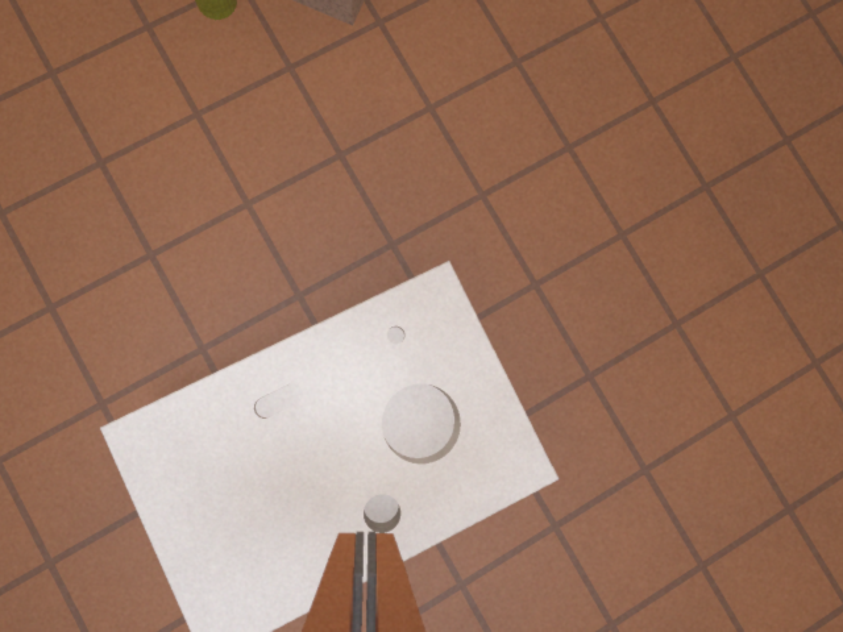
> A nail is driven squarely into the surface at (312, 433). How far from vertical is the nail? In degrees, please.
approximately 0 deg
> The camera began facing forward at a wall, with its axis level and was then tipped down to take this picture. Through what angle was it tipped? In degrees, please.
approximately 82 deg
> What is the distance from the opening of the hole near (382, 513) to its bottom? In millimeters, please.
approximately 12 mm
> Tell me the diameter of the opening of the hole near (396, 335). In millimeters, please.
approximately 6 mm
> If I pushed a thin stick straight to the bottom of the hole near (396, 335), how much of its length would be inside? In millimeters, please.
approximately 4 mm
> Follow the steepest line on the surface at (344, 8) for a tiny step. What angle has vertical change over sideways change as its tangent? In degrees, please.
approximately 90 deg
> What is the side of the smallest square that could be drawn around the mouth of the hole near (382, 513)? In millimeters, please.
approximately 12 mm
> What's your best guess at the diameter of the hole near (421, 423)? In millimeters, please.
approximately 25 mm
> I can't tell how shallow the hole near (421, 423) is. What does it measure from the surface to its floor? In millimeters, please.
approximately 12 mm
